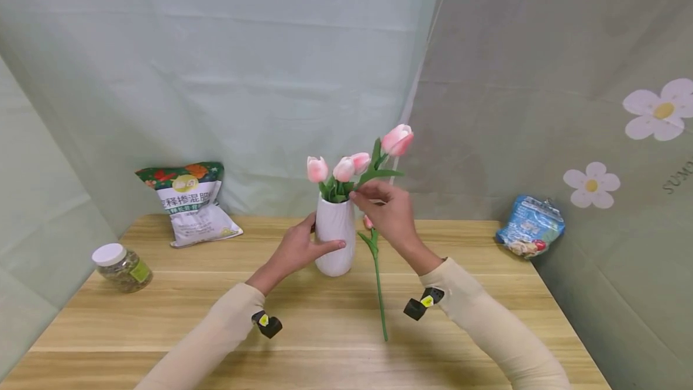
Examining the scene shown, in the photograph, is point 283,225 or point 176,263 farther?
point 283,225

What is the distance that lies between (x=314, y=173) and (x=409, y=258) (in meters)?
0.197

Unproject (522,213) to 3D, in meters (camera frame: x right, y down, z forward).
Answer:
(0.439, 0.051, 0.680)

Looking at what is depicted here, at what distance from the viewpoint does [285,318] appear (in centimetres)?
53.1

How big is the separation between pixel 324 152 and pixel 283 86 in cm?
16.7

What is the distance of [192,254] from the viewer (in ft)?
2.127

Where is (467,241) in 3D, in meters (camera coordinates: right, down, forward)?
(0.318, 0.137, 0.718)

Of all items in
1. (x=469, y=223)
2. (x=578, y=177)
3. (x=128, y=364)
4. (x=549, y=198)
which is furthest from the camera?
(x=469, y=223)

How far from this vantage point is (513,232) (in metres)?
0.675

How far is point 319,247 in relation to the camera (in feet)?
1.600

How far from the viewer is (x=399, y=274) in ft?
2.047

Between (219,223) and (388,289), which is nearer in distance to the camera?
(388,289)

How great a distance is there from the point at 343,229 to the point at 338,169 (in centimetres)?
14.4

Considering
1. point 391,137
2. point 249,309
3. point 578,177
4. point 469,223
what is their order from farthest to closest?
point 469,223 → point 578,177 → point 249,309 → point 391,137

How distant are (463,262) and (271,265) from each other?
0.466m

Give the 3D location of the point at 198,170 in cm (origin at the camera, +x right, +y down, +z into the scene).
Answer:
(-34.0, -6.4, 64.0)

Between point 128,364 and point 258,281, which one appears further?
point 128,364

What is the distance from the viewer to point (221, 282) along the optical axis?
592mm

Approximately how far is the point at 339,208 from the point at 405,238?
126 mm

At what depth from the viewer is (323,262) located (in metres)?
0.561

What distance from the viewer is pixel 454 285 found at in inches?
14.53

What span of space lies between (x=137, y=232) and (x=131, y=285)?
197 mm

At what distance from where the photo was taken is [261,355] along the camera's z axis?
0.486 metres
